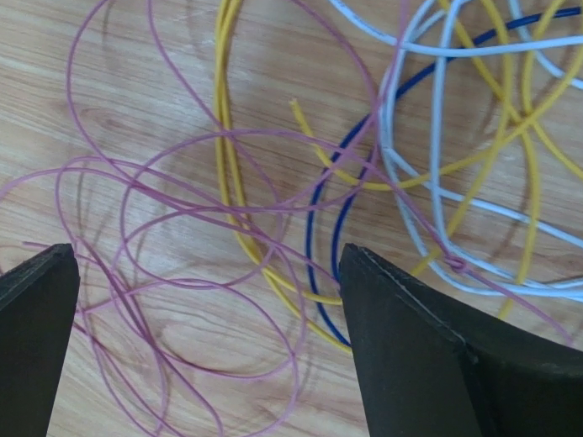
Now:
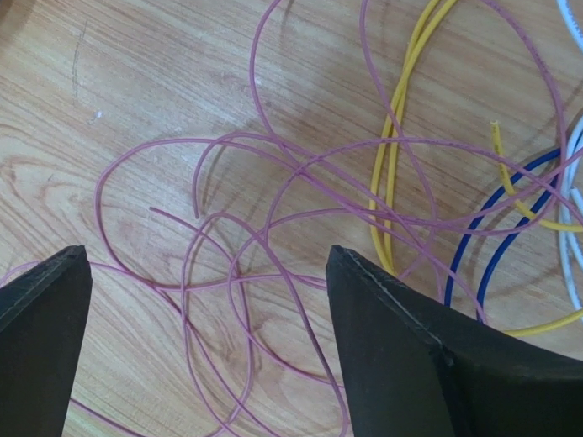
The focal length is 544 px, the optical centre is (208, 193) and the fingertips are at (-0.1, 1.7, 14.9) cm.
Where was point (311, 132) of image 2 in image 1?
[154, 141]
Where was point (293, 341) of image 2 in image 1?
[193, 342]
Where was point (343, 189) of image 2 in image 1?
[197, 189]
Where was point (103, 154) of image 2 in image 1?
out of view
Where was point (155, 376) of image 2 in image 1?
[82, 400]
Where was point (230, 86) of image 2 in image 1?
[74, 113]
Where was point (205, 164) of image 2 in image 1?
[72, 190]
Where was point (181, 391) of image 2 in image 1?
[108, 409]
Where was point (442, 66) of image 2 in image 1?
[254, 56]
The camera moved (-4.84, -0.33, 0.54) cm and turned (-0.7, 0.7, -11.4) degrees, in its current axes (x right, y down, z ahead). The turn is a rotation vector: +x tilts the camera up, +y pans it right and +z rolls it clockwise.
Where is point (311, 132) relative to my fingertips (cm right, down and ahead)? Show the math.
In image 1: (154, 141)
Lens distortion: small
Corrected for the turn = (154, 141) rotated by (0.7, -0.7, 11.4) degrees = (159, 124)
Parallax in x = 159 - 311 = -152 px
Pixels from centre = 159 - 208 = -49 px
Depth = (focal length * move right - pixels from centre * move ahead) / parallax = (544 * (-4.84) - (-49) * 0.54) / (-152) = (-2632.96 - (-26.46)) / (-152) = -2606.5 / (-152) = 17.1 cm
Right of the camera = (x - centre x) * depth / focal length = (311 - 208) * 17.1 / 544 = 3.2 cm
Down from the camera = (y - centre y) * depth / focal length = (132 - 193) * 17.1 / 544 = -1.9 cm
From the fingertips = (right, down, depth) - fingertips = (3.2, -1.9, 17.1) - (-0.1, 1.7, 14.9) = (3.3, -3.6, 2.2) cm
Would the fingertips close on that exact spot? no
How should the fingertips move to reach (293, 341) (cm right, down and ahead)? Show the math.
In image 1: (193, 342)
Lens distortion: small
Corrected for the turn = (193, 342) rotated by (0.7, -0.7, 11.4) degrees = (158, 328)
Parallax in x = 158 - 293 = -135 px
Pixels from centre = 158 - 208 = -50 px
Depth = (focal length * move right - pixels from centre * move ahead) / parallax = (544 * (-4.84) - (-50) * 0.54) / (-135) = (-2632.96 - (-27)) / (-135) = -2605.96 / (-135) = 19.3 cm
Right of the camera = (x - centre x) * depth / focal length = (293 - 208) * 19.3 / 544 = 3.0 cm
Down from the camera = (y - centre y) * depth / focal length = (341 - 193) * 19.3 / 544 = 5.3 cm
From the fingertips = (right, down, depth) - fingertips = (3.0, 5.3, 19.3) - (-0.1, 1.7, 14.9) = (3.1, 3.6, 4.4) cm
Would the fingertips close on that exact spot? no
